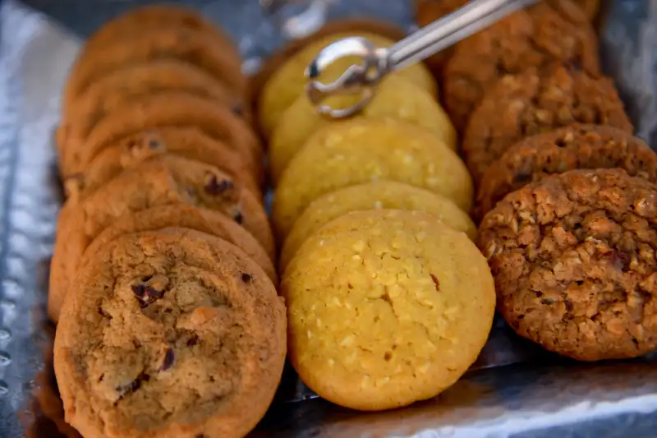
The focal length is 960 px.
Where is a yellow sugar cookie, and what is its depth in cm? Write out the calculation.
Pixel: (386, 308)
Edges: (289, 348), (488, 267)
Apparent span = sqrt((488 - 289)^2 + (348 - 267)^2) = 215 px
Real span: about 7.0 cm
Depth = focal length * real span / apparent span = 960 * 7.0 / 215 = 31.3 cm
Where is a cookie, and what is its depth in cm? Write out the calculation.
Pixel: (145, 196)
Edges: (57, 232), (245, 190)
Apparent span = sqrt((245 - 57)^2 + (232 - 190)^2) = 193 px
Real span: about 6.9 cm
Depth = focal length * real span / apparent span = 960 * 6.9 / 193 = 34.3 cm
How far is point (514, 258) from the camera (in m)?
0.323
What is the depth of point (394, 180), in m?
0.356
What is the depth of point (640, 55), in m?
0.408
